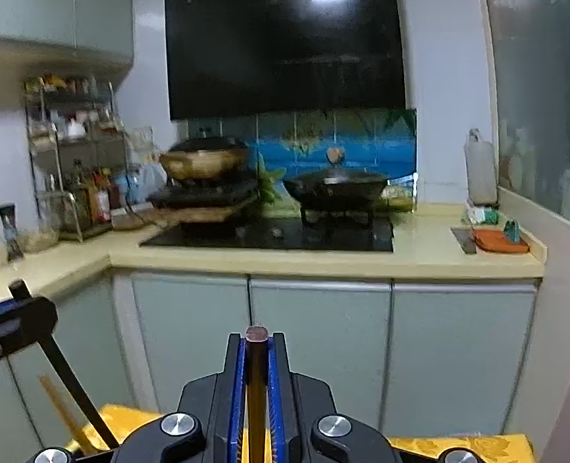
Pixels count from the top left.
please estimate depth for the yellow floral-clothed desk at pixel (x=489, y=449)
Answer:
about 444 millimeters
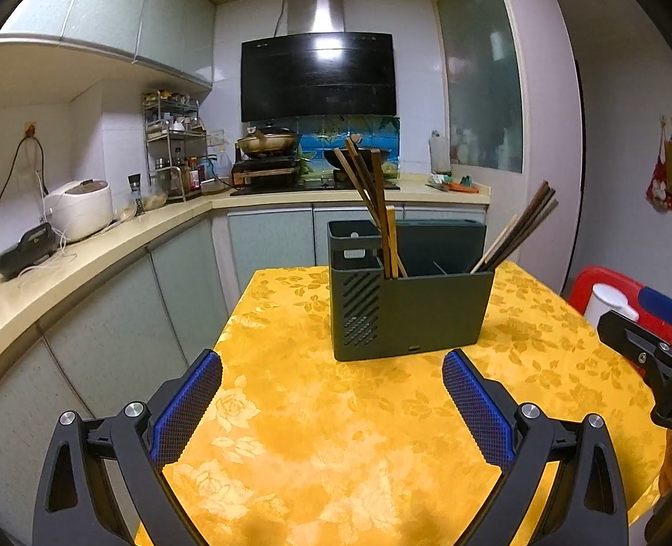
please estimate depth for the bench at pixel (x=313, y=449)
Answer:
about 222 millimeters
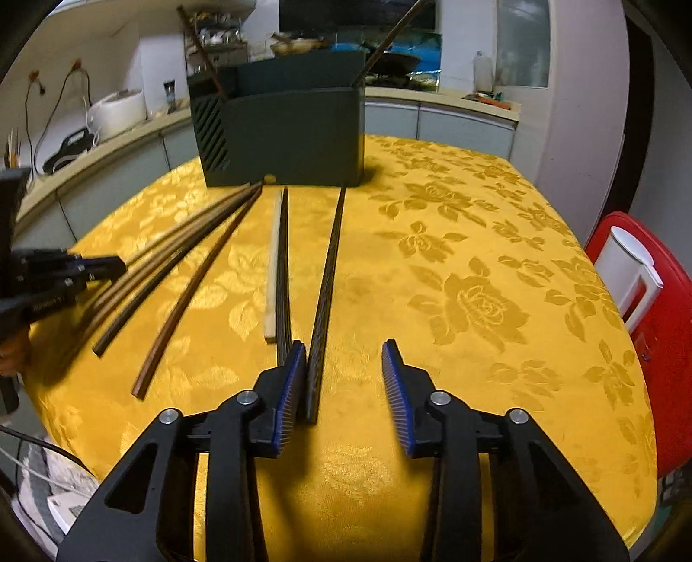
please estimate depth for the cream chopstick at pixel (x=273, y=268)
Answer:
about 180 millimeters
